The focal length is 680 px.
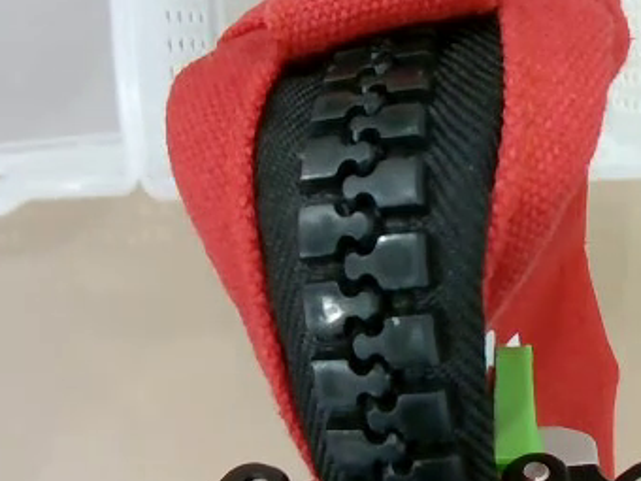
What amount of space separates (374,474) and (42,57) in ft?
1.101

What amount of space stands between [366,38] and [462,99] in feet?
0.057

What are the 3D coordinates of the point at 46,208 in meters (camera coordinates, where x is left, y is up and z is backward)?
(0.157, 0.016, -0.369)

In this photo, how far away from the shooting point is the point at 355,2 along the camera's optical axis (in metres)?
0.080

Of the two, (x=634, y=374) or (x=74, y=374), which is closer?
(x=634, y=374)

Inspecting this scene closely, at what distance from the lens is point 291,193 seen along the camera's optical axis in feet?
0.242

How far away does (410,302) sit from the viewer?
65 mm

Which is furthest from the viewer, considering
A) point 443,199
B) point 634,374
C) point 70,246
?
point 70,246

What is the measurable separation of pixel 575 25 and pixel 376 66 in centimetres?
2.4

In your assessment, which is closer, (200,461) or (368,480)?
(368,480)

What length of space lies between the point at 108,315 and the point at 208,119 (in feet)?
1.060

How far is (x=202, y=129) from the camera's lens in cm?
8.2

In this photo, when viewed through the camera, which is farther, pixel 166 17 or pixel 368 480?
pixel 166 17

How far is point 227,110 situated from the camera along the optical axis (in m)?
0.080

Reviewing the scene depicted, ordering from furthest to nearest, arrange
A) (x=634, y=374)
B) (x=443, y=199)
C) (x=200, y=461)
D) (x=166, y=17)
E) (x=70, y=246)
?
(x=200, y=461)
(x=70, y=246)
(x=634, y=374)
(x=166, y=17)
(x=443, y=199)

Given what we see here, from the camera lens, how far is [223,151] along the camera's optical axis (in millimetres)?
79

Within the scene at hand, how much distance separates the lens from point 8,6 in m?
0.336

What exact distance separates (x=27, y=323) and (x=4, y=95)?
13.6 cm

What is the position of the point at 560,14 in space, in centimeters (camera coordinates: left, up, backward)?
(-2.8, 2.7, -7.5)

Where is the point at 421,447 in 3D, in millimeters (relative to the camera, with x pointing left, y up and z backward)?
(-10, -22, -68)

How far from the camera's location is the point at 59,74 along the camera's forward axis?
1.121 feet

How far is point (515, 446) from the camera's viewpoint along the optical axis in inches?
4.58

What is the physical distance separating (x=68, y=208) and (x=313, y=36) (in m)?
0.317
